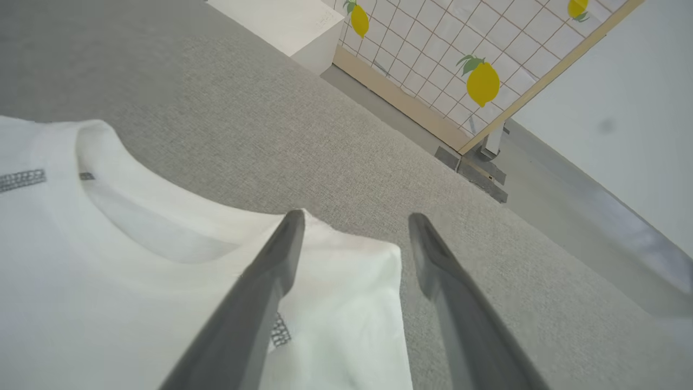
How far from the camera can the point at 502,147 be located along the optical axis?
0.882m

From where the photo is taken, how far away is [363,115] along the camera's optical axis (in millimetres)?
247

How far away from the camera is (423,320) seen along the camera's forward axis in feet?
0.578

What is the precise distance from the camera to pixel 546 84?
55.5 centimetres

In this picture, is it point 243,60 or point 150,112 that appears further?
point 243,60

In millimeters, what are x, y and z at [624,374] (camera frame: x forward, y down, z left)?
(214, 154, -238)

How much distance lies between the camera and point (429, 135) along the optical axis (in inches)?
31.37

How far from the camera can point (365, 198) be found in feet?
0.667

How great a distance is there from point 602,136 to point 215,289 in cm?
95.9

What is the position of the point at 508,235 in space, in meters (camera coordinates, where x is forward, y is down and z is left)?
(0.240, 0.037, -0.146)

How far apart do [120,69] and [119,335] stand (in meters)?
0.176

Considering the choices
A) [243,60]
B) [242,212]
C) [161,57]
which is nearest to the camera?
[242,212]

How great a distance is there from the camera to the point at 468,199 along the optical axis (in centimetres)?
24.4

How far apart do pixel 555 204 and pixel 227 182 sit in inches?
39.91

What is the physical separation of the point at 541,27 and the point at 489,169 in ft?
1.405

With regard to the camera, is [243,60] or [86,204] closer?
[86,204]

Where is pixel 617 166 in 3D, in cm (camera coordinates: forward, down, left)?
(73.1, -7.9, -76.5)

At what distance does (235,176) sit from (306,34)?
0.544 meters

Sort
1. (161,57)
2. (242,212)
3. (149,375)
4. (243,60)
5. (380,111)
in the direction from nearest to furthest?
(149,375) < (242,212) < (161,57) < (243,60) < (380,111)

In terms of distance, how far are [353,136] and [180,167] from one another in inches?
5.15

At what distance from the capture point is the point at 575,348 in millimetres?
207

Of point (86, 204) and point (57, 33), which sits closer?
point (86, 204)

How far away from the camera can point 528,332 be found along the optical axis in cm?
19.8
